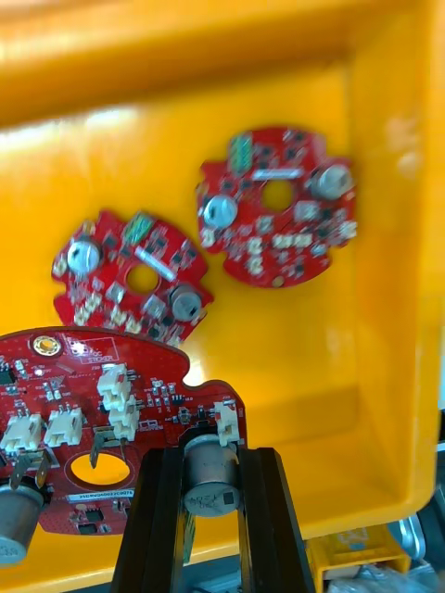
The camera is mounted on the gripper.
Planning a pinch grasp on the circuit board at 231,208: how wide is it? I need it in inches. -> 3.5 in
